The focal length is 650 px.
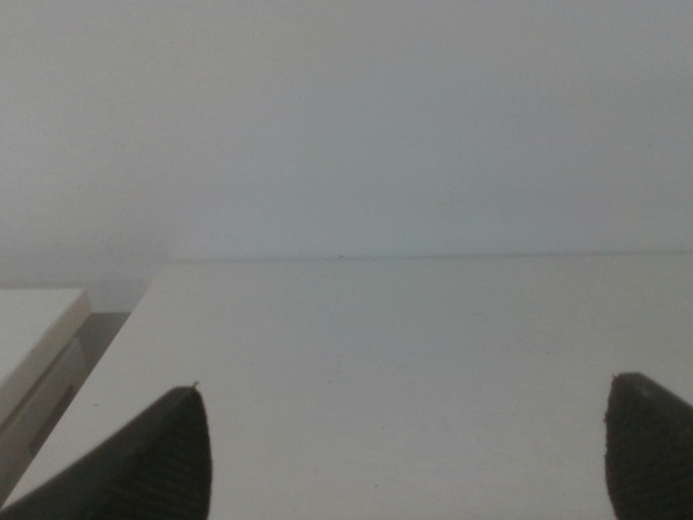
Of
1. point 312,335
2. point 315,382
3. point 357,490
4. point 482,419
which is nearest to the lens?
point 357,490

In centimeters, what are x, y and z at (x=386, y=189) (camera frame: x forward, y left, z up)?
(61.4, -3.7, 6.6)

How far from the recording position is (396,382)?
451mm

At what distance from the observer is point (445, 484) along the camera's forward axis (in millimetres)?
362

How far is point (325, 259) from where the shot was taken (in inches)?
25.38

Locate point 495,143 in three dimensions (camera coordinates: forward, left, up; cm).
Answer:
(58.9, -13.6, 10.6)

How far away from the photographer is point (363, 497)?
35.9 cm

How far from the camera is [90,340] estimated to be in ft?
2.075

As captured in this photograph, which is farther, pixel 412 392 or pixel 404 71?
pixel 404 71

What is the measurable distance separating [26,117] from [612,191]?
1.772ft

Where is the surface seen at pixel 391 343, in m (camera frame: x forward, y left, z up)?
(0.498, -0.035, -0.064)

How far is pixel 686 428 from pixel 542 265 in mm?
533

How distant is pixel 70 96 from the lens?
23.63 inches

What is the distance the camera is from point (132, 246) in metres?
0.660

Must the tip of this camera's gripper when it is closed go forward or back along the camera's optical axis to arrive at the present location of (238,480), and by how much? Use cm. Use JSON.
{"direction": "forward", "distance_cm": 25.8}

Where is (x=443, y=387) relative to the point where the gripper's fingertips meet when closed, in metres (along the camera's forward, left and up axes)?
(0.325, -0.054, -0.058)

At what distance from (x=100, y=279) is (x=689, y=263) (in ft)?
1.880

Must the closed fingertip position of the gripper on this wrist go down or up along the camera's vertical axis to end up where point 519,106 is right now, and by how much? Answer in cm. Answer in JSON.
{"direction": "up", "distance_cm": 16.6}

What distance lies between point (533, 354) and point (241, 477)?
0.739ft

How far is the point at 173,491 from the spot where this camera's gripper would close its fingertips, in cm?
4.2

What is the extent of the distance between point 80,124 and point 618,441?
1.957 ft

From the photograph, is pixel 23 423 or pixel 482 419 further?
pixel 23 423

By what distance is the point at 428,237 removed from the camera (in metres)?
0.633

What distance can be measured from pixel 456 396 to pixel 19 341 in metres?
0.345

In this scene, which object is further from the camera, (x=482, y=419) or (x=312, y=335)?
(x=312, y=335)

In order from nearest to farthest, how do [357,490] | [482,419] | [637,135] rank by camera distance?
[357,490] < [482,419] < [637,135]

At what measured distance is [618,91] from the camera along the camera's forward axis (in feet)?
1.844
